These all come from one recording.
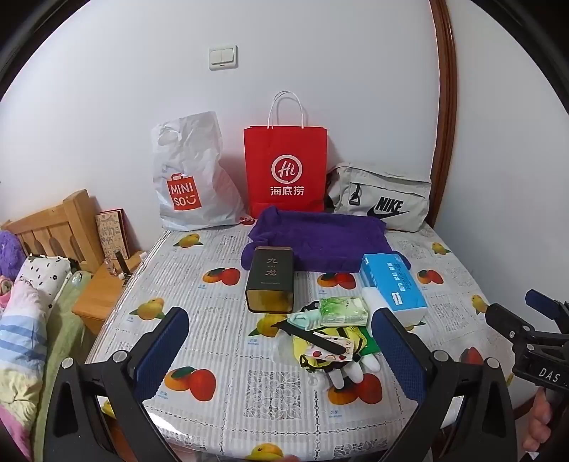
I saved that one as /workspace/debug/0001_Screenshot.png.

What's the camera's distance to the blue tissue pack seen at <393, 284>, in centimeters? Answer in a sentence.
Seen from the camera, the blue tissue pack seen at <393, 284> lies at a depth of 35.5 centimetres.

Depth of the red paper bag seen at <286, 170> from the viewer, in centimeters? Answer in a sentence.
In this image, the depth of the red paper bag seen at <286, 170> is roughly 58.2 centimetres.

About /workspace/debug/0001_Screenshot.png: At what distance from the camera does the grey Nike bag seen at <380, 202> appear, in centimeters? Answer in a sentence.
The picture puts the grey Nike bag seen at <380, 202> at a depth of 58.8 centimetres.

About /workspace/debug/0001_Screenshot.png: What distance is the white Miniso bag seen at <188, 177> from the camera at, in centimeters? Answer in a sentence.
The distance from the camera to the white Miniso bag seen at <188, 177> is 48.6 centimetres.

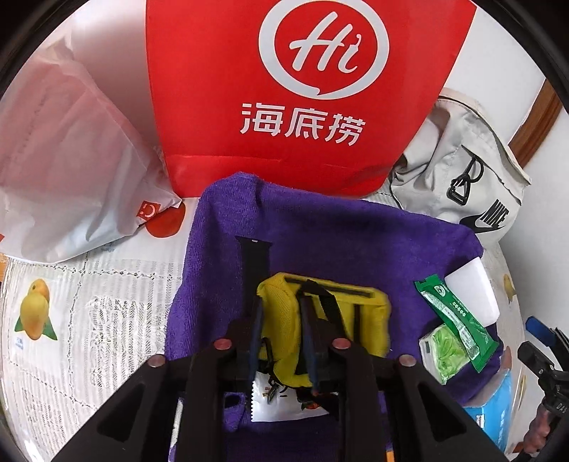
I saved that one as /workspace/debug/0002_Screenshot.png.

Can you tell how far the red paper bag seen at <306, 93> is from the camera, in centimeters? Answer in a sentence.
Looking through the camera, the red paper bag seen at <306, 93> is about 12.0 centimetres away.

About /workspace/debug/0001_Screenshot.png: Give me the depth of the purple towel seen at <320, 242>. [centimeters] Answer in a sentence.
The estimated depth of the purple towel seen at <320, 242> from the camera is 56.1 centimetres.

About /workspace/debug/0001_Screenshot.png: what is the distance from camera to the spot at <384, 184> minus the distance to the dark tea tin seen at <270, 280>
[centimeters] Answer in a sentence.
The depth of the spot at <384, 184> exceeds that of the dark tea tin seen at <270, 280> by 22.2 centimetres.

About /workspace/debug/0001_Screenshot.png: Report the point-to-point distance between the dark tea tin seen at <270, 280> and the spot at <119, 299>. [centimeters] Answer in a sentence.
Going straight from the dark tea tin seen at <270, 280> to the spot at <119, 299> covers 34.6 centimetres.

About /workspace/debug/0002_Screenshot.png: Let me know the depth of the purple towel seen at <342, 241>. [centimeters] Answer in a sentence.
The distance from the camera to the purple towel seen at <342, 241> is 20.3 centimetres.

